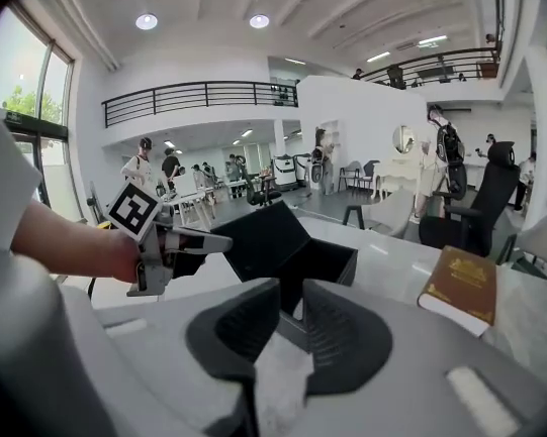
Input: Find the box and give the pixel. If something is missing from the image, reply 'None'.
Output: (307, 254)
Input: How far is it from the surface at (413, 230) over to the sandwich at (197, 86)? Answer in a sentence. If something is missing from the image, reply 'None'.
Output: None
